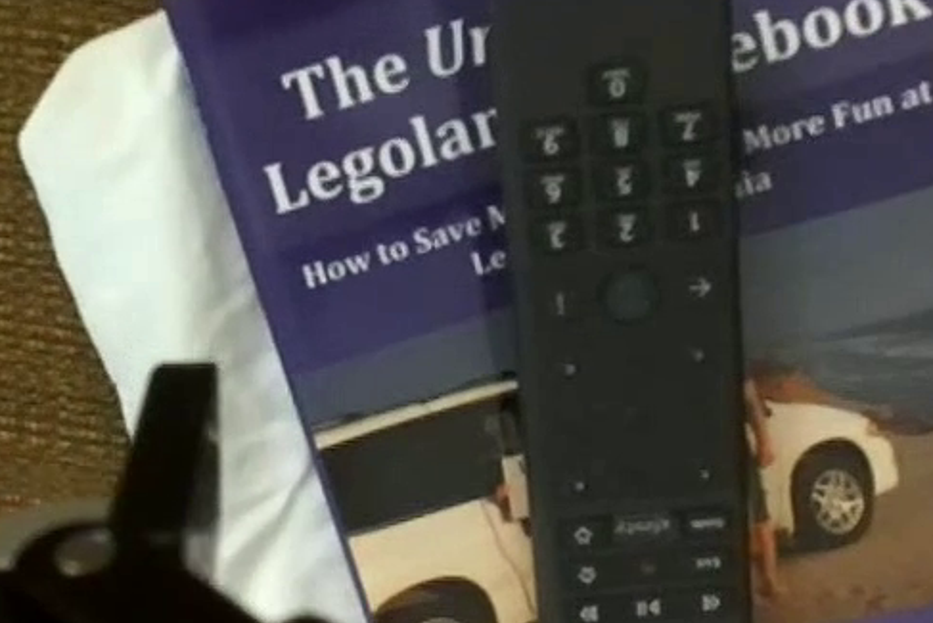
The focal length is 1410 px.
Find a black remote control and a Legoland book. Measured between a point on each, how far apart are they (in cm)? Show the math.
Black remote control: at (610, 62), depth ~ 26.7 cm
Legoland book: at (338, 39), depth ~ 29.0 cm
Offset in the image plane ~ 5.2 cm
Depth offset = 29.0 - 26.7 = 2.3 cm
Distance = sqrt(offset in the image plane**2 + depth offset**2) = sqrt(5.2**2 + 2.3**2) = 5.7 cm
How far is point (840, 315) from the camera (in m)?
0.299
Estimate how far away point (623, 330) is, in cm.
28.1
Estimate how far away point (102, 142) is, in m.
0.297
